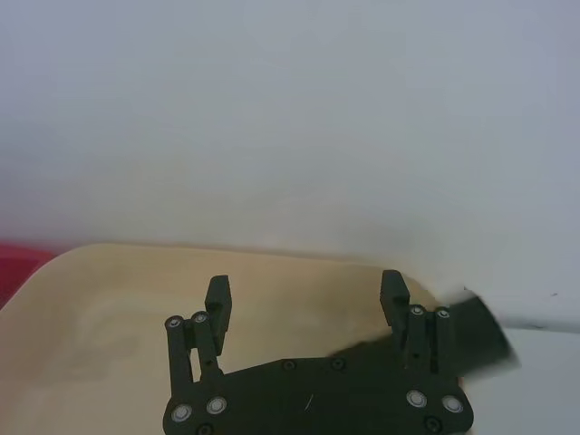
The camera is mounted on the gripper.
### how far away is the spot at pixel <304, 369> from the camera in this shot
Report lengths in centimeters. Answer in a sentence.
It's roughly 11.3 cm from the lens.

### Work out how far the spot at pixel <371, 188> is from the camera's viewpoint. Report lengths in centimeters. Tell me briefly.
25.3 cm from the camera.

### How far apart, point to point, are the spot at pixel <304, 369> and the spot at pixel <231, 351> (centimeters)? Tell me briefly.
About 23.2 cm.

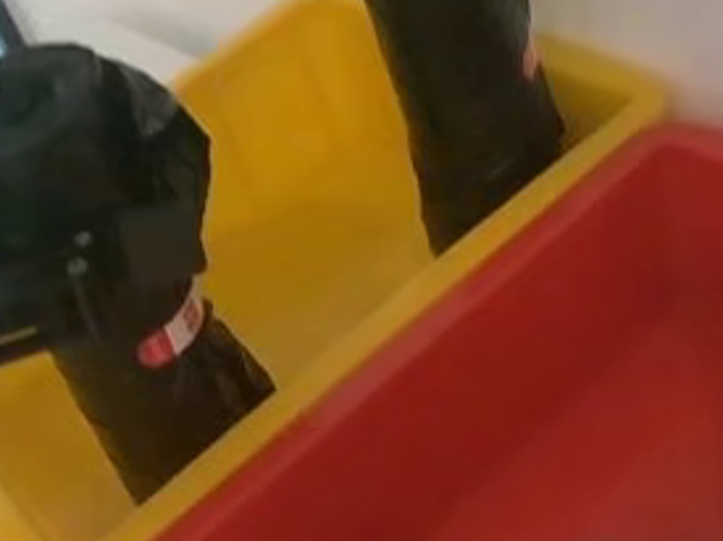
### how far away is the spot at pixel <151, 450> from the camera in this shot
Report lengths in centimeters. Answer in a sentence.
It's roughly 29.8 cm from the lens.

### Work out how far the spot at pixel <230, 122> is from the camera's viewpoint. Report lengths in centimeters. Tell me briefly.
43.1 cm from the camera.

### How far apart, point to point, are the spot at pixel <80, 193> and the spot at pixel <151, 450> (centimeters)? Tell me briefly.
About 9.7 cm.

